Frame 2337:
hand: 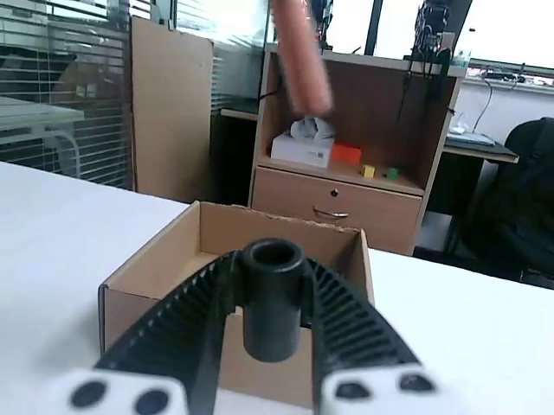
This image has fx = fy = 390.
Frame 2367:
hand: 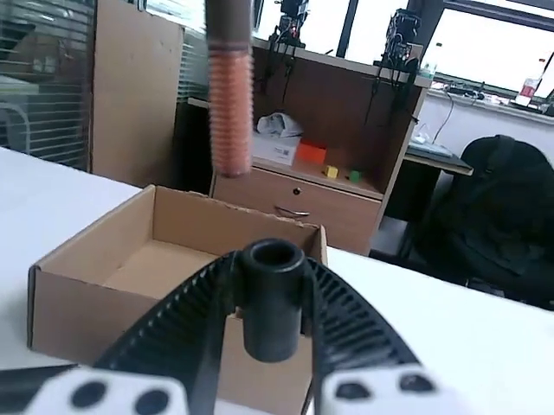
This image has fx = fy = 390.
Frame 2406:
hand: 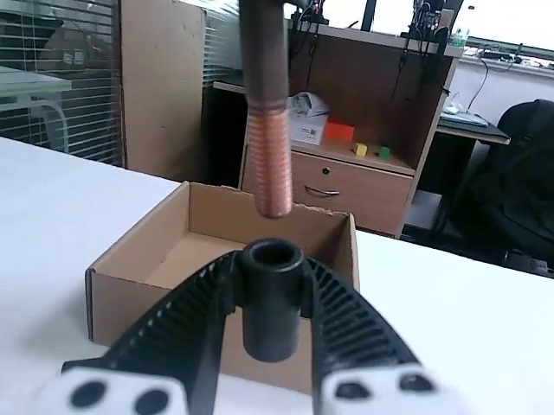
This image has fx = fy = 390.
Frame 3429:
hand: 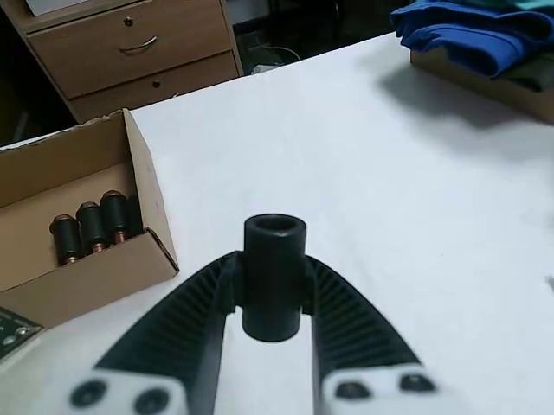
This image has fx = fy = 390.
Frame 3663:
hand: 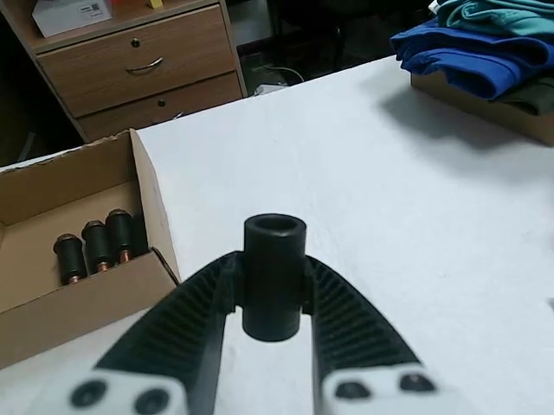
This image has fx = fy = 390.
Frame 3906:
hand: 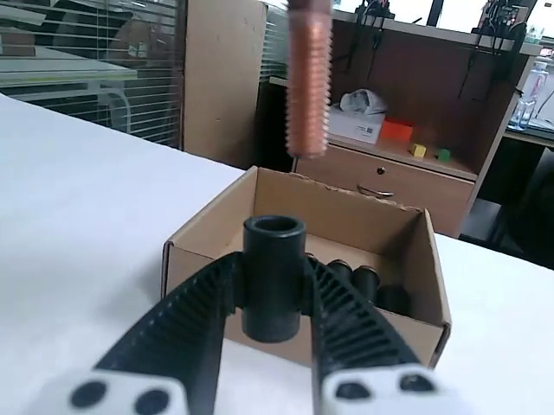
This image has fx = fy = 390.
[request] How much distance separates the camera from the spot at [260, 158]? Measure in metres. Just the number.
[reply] 1.481
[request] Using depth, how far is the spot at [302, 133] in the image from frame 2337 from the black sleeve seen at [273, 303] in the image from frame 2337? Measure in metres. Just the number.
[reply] 1.081
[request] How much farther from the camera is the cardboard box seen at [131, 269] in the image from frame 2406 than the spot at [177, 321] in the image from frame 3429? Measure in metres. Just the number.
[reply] 0.153
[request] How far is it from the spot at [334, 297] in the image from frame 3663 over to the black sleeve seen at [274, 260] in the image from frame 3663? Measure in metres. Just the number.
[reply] 0.022
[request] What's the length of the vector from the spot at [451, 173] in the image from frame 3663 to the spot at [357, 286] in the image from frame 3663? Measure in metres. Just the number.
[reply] 0.124
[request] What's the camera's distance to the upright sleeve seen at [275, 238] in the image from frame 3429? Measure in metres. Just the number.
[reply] 0.123
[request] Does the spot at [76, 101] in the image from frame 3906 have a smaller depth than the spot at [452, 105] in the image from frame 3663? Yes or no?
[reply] No.
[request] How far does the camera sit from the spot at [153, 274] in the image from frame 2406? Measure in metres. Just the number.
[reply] 0.289
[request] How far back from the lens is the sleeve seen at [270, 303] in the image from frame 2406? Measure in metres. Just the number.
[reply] 0.116
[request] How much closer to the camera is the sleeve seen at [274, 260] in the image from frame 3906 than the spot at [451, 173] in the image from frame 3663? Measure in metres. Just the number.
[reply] 0.184
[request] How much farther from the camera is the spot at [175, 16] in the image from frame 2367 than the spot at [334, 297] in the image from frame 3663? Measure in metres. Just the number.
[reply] 1.085
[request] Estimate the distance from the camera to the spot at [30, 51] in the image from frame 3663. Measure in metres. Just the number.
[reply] 0.894
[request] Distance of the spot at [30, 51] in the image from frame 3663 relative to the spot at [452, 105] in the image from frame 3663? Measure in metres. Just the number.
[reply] 0.931
